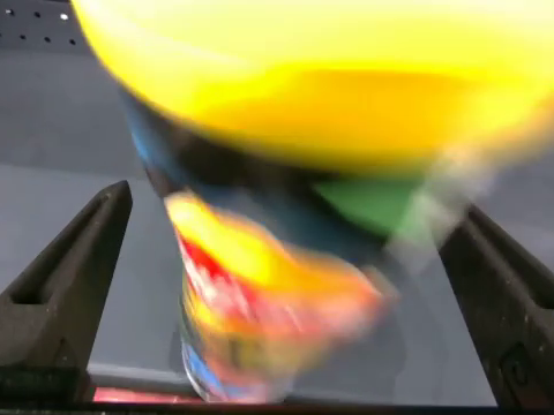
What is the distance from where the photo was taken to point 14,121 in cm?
30.9

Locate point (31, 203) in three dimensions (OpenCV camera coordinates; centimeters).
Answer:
(-17.6, -0.3, 25.9)

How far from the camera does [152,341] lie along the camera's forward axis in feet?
0.690

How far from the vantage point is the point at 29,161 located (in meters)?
0.283

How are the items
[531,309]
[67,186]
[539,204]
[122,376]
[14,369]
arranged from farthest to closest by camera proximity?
[539,204], [67,186], [122,376], [531,309], [14,369]

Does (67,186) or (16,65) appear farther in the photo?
(16,65)

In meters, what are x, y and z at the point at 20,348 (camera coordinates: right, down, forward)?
(-0.045, 0.025, 0.063)

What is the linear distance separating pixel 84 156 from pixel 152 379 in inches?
7.37

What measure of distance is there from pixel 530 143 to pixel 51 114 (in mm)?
441

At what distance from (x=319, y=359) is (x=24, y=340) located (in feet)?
0.586

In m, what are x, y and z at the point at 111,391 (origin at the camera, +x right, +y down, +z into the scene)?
(-0.087, 0.097, 0.193)

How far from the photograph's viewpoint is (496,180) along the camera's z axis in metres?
0.339

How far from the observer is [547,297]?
85mm

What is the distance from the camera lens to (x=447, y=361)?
23.0 cm

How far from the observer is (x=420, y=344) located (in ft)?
0.768

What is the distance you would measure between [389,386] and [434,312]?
6.0 cm

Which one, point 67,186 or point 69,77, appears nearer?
point 67,186

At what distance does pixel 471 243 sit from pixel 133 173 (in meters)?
0.251

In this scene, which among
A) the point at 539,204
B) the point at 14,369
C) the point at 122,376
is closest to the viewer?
the point at 14,369

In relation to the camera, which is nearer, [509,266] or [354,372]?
[509,266]

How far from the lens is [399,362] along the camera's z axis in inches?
8.84

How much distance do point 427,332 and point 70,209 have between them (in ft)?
0.823

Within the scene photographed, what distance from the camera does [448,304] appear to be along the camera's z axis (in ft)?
0.836
